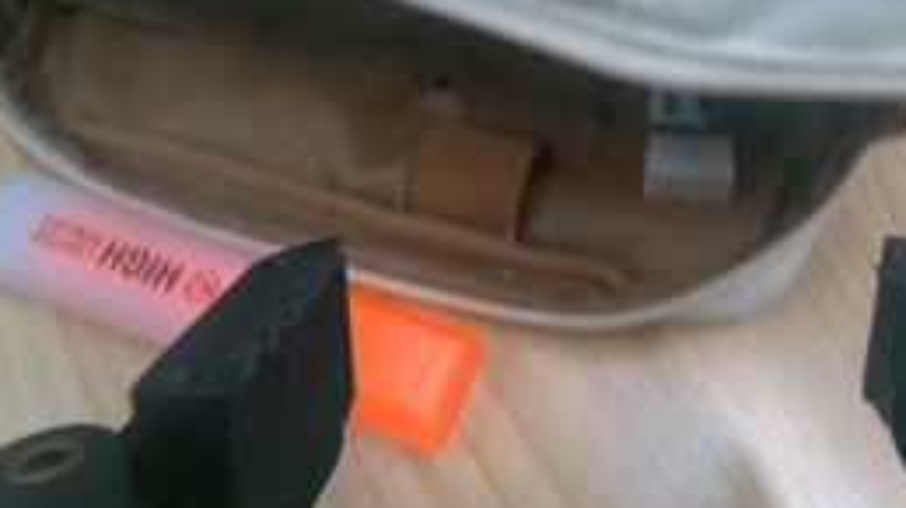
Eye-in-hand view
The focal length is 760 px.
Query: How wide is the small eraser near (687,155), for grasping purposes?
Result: About 1.7 cm
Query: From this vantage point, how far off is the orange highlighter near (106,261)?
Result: About 15.8 cm
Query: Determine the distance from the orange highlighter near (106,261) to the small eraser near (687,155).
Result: About 12.2 cm
